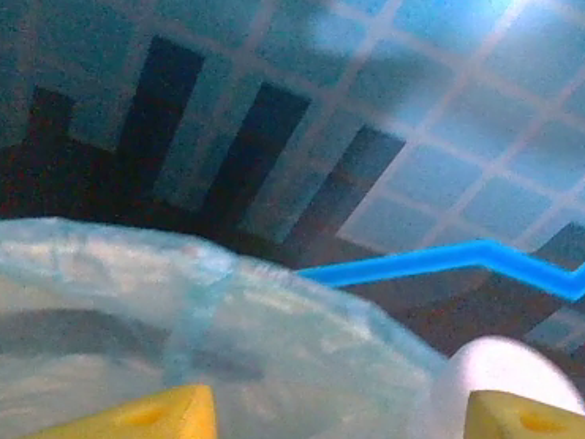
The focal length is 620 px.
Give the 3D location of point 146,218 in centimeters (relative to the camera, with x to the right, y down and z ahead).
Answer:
(-6.9, -0.1, 29.9)

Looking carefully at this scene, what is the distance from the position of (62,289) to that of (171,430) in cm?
9.5

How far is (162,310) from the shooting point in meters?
0.171

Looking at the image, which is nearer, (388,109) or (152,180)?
(388,109)

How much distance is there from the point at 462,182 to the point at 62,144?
0.172 m

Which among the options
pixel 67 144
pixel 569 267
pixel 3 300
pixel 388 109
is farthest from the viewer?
pixel 569 267

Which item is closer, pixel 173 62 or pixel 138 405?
pixel 138 405

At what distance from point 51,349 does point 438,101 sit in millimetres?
158

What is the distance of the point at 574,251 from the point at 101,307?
0.717ft

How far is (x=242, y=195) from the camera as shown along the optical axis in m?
0.280

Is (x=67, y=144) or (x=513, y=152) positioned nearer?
(x=513, y=152)

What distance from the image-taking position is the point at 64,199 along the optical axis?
294 mm

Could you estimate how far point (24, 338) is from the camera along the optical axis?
17.5 centimetres

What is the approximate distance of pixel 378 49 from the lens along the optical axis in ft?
0.714

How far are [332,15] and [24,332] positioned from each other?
138 millimetres

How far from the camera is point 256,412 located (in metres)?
0.194

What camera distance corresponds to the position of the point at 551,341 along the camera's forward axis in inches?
13.36

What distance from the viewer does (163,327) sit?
0.576 ft

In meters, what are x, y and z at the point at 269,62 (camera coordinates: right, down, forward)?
(-0.008, -0.058, 0.227)

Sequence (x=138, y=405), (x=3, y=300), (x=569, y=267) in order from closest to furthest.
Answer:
(x=138, y=405), (x=3, y=300), (x=569, y=267)

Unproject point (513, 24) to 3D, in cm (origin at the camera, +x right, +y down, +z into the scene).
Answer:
(7.6, -6.7, 20.4)

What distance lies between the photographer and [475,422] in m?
0.086
